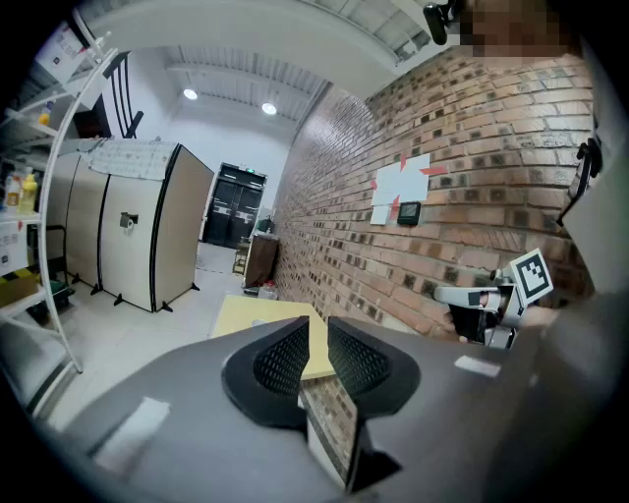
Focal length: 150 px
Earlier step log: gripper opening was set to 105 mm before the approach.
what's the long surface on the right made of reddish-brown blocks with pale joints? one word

Wall

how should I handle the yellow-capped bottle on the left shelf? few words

Grip gently, keep it upright

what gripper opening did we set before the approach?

The gripper opening was set to 105 mm.

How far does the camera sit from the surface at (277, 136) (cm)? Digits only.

515

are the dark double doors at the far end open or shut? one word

Shut

